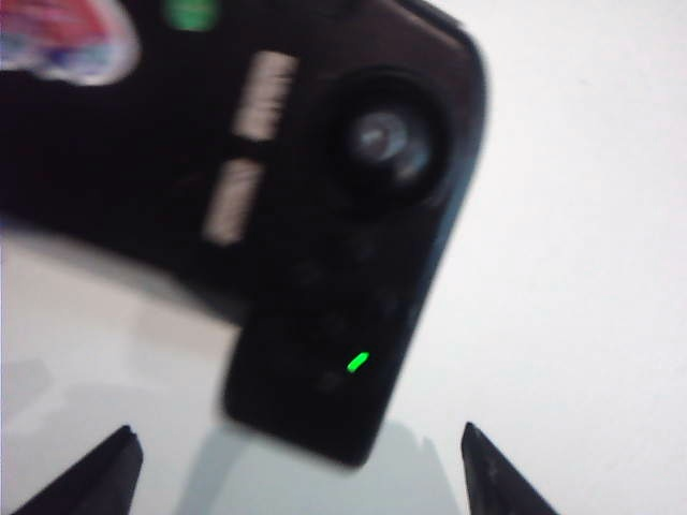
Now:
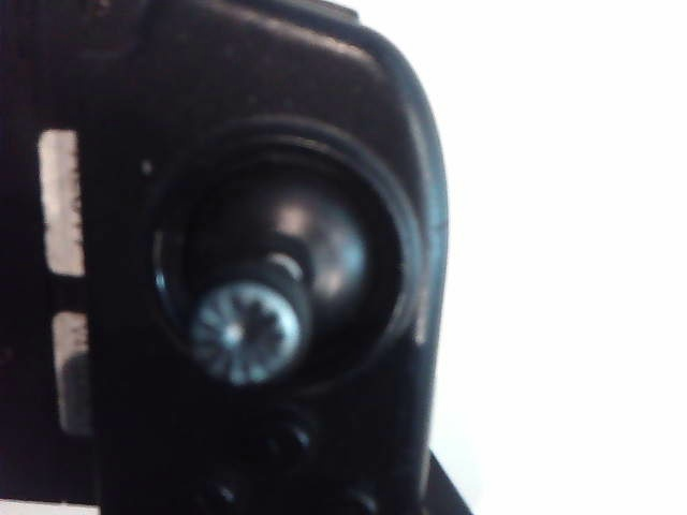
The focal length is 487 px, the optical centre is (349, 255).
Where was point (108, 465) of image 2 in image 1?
[240, 249]
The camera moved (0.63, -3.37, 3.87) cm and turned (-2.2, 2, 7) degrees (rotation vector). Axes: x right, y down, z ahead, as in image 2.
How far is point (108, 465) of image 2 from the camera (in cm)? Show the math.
In image 1: (240, 249)
Lens distortion: small
With the camera's turn undone = (240, 249) rotated by (2.2, -2, -7) degrees = (221, 245)
Parallax in y = 245 - 465 = -220 px
Pixels from centre = 245 - 255 = -10 px
Depth = (focal length * move down - pixels from centre * move ahead) / parallax = (487 * (-3.37) - (-10) * 3.87) / (-220) = (-1641.19 - (-38.7)) / (-220) = -1602.49 / (-220) = 7.3 cm
